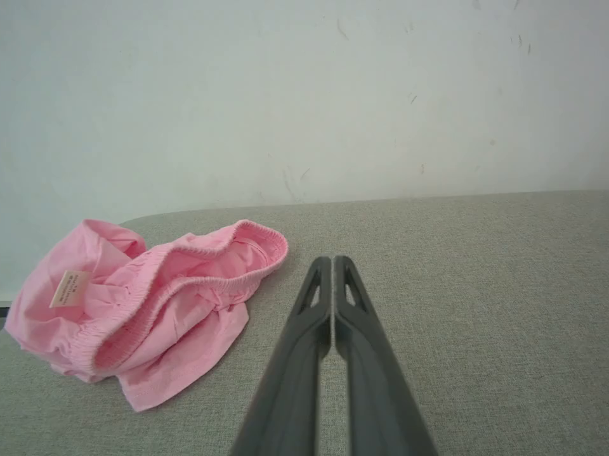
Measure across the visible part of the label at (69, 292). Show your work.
True size ≈ 2.4 cm
Opposite edges: (65, 306), (76, 271)
Size in pixels = √((76 − 65)² + (306 − 271)²) = 37 px
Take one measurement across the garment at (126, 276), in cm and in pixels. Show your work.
True size ≈ 14.6 cm
Opposite edges: (63, 239), (233, 341)
Size in pixels = √((233 − 63)² + (341 − 239)²) = 198 px
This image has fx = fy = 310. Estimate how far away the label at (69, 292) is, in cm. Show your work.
Distance from the camera = focal length × true size ÷ size in pixels = 310 × 2.4 ÷ 37 = 20.1 cm
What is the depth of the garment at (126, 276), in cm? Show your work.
Distance from the camera = focal length × true size ÷ size in pixels = 310 × 14.6 ÷ 198 = 22.9 cm
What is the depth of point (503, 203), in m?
0.44
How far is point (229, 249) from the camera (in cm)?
28.9
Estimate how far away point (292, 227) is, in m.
0.41
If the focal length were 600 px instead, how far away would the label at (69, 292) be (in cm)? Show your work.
Distance from the camera = focal length × true size ÷ size in pixels = 600 × 2.4 ÷ 37 = 38.9 cm
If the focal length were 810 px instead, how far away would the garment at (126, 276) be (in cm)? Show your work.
Distance from the camera = focal length × true size ÷ size in pixels = 810 × 14.6 ÷ 198 = 59.7 cm
